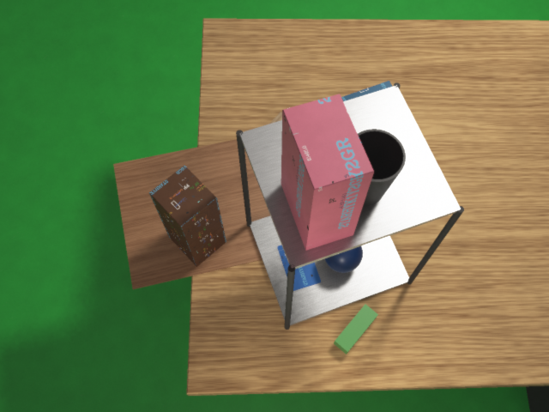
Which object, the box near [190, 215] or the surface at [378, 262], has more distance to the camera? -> the surface at [378, 262]
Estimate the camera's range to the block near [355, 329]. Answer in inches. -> roughly 39.8 in
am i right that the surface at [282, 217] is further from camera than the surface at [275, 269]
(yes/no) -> no
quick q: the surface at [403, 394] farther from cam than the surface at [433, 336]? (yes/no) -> yes
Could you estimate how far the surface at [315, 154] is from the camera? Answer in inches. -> roughly 23.6 in
